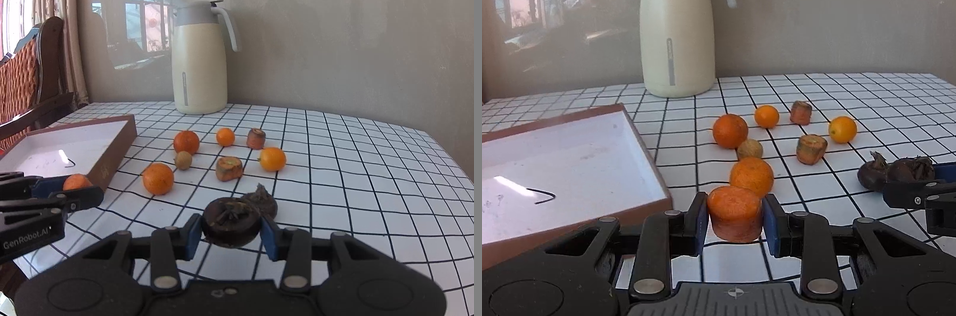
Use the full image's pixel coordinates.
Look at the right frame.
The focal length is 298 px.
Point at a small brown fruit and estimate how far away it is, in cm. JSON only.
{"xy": [749, 149], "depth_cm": 30.9}
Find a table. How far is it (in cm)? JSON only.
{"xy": [915, 101], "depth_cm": 49.0}
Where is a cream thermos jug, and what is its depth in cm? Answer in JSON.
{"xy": [677, 30], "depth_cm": 45.4}
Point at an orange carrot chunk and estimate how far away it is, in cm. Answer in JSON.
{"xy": [735, 212], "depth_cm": 13.3}
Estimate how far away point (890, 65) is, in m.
0.674
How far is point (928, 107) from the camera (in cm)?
46.4
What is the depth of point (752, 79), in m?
0.592
